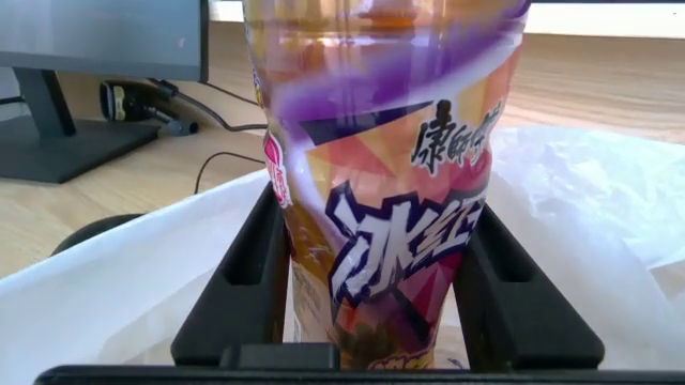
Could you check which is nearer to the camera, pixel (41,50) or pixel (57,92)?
pixel (41,50)
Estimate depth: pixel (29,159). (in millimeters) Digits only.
403
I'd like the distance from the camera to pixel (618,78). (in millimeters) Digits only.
317
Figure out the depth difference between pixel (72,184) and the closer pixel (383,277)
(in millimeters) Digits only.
292
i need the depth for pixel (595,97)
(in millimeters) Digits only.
329
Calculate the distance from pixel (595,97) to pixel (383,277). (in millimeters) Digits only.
354
